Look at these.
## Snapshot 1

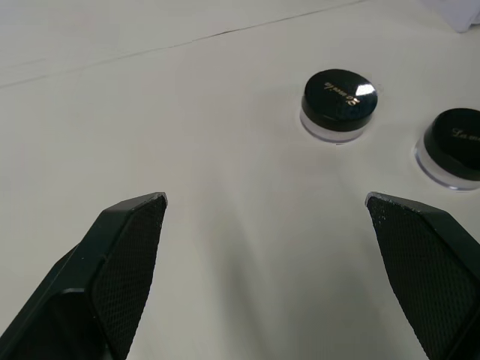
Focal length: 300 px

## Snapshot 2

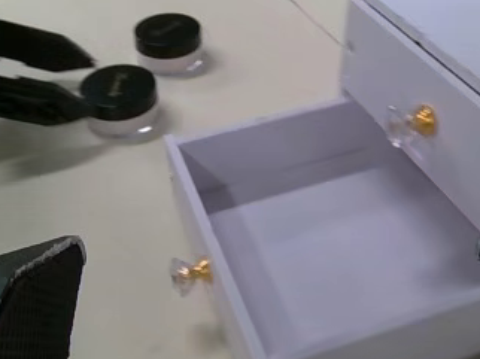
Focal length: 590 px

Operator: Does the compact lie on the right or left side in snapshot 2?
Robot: Left
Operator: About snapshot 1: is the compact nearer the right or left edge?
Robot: Right
